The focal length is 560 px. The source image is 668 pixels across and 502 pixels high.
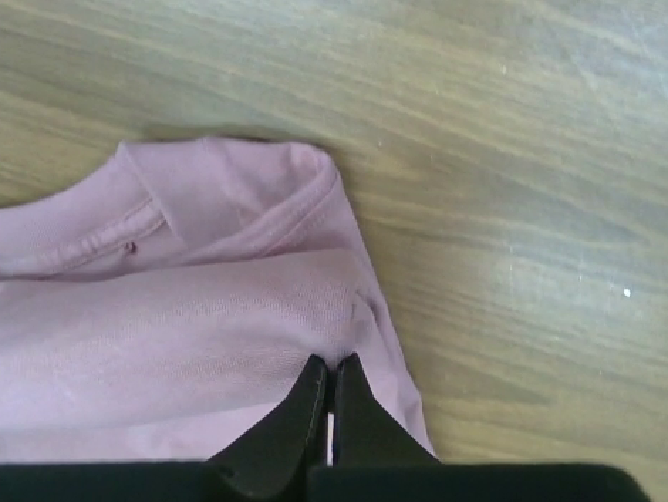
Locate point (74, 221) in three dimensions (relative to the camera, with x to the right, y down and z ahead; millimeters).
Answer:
(-98, -11, 215)

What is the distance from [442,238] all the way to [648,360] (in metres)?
0.091

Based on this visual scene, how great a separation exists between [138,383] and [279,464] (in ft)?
0.363

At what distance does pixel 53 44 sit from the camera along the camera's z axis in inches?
7.65

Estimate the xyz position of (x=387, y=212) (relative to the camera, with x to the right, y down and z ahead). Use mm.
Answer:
(19, -13, 196)

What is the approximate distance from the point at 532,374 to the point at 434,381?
3.8 cm

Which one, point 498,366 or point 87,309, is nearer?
point 87,309

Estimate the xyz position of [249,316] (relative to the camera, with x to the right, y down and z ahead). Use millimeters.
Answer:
(-24, 19, 161)

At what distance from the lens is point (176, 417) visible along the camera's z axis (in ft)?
0.603

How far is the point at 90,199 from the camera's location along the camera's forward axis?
0.211m

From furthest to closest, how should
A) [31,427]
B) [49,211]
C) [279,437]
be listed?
[49,211] → [31,427] → [279,437]

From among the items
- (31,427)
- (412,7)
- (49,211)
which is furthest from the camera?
(49,211)

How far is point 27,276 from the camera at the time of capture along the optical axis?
0.737ft

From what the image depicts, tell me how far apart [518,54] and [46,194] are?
6.92 inches

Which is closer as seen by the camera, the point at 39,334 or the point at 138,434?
the point at 39,334

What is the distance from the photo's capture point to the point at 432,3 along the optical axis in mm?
169

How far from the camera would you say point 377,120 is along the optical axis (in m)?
0.185

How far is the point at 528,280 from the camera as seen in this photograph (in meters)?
0.197

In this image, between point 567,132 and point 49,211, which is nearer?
point 567,132

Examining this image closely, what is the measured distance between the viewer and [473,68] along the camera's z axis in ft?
0.569

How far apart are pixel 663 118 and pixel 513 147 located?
4.5cm

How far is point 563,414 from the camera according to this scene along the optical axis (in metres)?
0.216

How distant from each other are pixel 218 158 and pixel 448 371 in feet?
0.388
